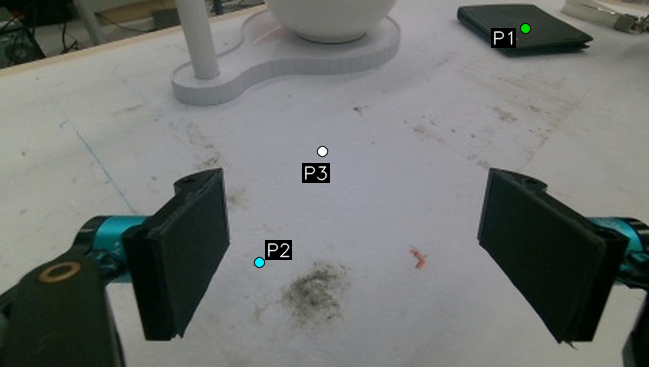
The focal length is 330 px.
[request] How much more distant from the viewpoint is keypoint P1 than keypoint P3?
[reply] 13.6cm more distance.
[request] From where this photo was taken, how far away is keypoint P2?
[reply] Roughly 16.3cm.
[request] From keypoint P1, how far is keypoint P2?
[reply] ~38.2cm
